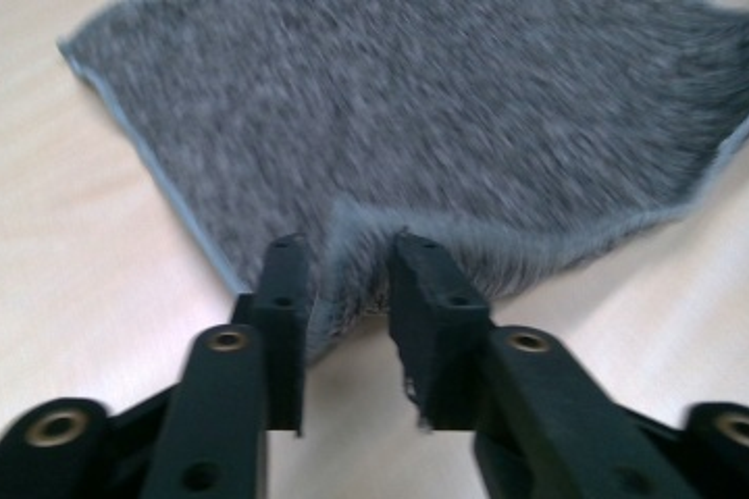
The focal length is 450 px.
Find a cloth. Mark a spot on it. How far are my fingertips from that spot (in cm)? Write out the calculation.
Where the fingertips would meet: pixel (350, 279), depth ≈ 11.4 cm
Cloth: pixel (412, 115), depth ≈ 19.8 cm
Ahead = object depth − fingertip depth = 19.8 − 11.4 = 8.4 cm
Right of the fingertips ≈ 3.5 cm
Down from the fingertips ≈ -6.7 cm
Distance = √(ahead² + right² + down²) = √(8.4² + 3.5² + (-6.7)²) = 11.3 cm
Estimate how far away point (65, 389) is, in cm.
13.8
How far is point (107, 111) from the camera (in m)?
0.216
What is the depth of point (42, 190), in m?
0.187
